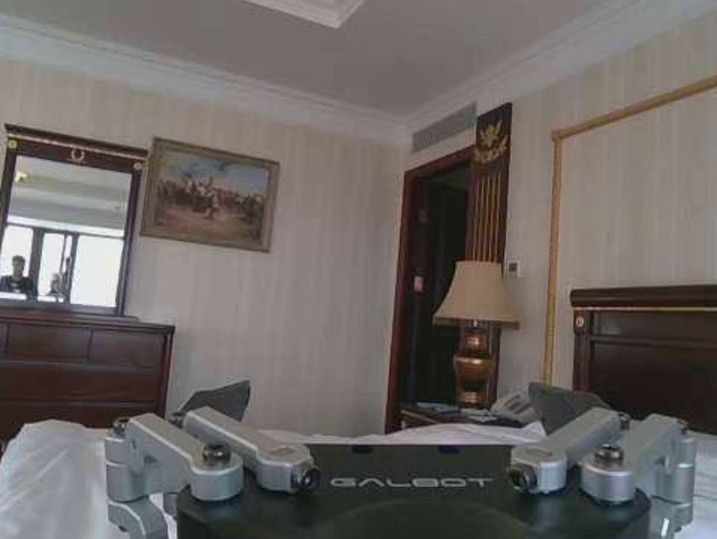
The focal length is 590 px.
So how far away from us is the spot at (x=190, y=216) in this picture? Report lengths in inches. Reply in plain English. Along the camera's viewing axis, the spot at (x=190, y=216) is 142.5 inches out.
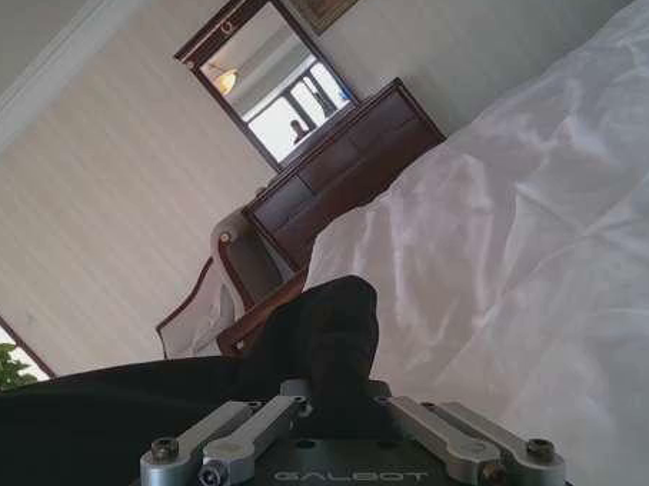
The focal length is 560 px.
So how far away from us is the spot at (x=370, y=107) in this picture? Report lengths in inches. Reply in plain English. Along the camera's viewing axis, the spot at (x=370, y=107) is 121.8 inches out.
